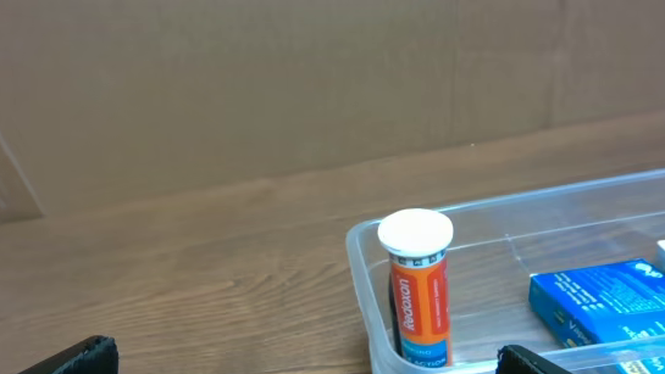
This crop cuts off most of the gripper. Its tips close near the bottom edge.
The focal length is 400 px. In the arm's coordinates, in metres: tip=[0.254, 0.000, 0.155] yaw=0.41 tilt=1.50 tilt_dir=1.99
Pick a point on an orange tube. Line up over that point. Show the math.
Orange tube: pixel (419, 292)
Going straight down, the gripper lands: below the picture
Gap right in the picture ≈ 0.046 m
Gap up in the picture ≈ 0.078 m
Picture right, in the arm's axes = (cos(yaw), sin(yaw)) = (cos(0.41), sin(0.41)) = (0.917, 0.399)
Picture up, in the arm's axes = (-sin(yaw), cos(yaw)) = (-0.399, 0.917)
Move = gap right · picture right + gap up · picture up = 0.046 · (0.917, 0.399) + 0.078 · (-0.399, 0.917) = (0.011, 0.090) m
Target = tip + move = (0.254, 0.000) + (0.011, 0.090) = (0.265, 0.090) m
Length of the move = √(0.011² + 0.090²) = 0.091 m
Lined up already (within 0.02 m)? 0.091 ≥ 0.02, so no
